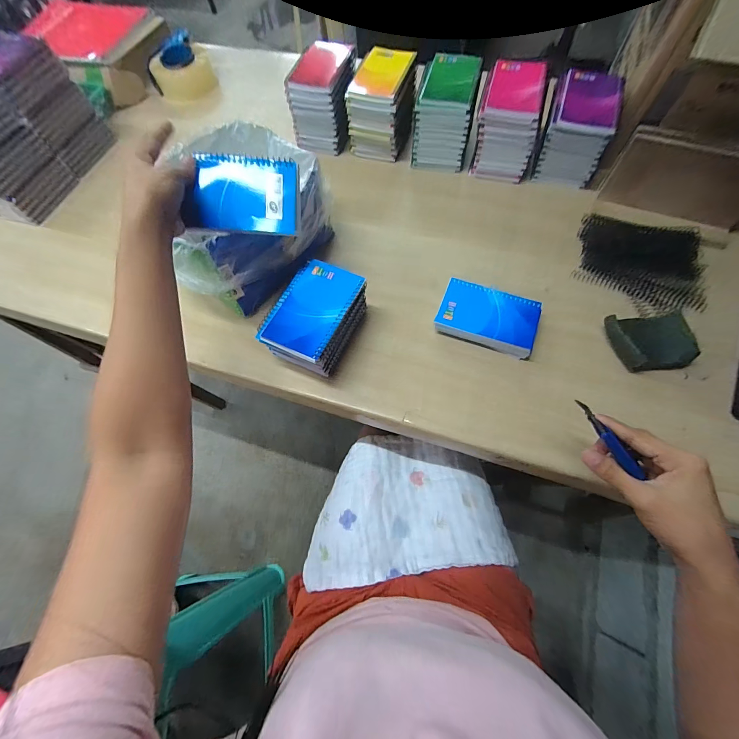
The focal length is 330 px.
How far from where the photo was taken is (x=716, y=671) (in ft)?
0.844

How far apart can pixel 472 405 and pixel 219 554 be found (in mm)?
1215

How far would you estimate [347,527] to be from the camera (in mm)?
521

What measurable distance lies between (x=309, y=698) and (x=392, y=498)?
364mm

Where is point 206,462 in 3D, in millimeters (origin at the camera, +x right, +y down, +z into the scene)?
(-678, 389, 1373)

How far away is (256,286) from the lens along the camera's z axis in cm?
48.0

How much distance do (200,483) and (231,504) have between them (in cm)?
16.1

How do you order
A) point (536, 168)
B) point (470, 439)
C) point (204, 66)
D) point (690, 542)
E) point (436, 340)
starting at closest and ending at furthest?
point (690, 542) < point (470, 439) < point (436, 340) < point (536, 168) < point (204, 66)

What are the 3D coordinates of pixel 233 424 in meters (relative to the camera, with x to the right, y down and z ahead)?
(-0.591, 0.238, 1.431)

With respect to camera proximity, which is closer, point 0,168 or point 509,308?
point 509,308

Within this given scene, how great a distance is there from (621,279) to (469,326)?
26.5 cm

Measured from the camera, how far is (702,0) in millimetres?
402

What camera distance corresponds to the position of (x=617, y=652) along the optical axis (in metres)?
0.862

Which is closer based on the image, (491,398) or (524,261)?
(491,398)

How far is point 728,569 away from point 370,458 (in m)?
0.426

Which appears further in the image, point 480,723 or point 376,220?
point 376,220

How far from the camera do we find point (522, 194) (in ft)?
1.967

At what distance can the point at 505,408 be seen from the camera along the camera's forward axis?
43.5 centimetres

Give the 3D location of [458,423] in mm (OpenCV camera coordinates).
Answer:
(115, 70, 429)

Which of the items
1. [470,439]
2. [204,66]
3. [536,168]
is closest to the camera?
[470,439]

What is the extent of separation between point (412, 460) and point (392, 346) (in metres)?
0.234

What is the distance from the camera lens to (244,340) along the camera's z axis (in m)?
0.507

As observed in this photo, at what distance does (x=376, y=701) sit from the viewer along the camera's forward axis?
19.2 centimetres
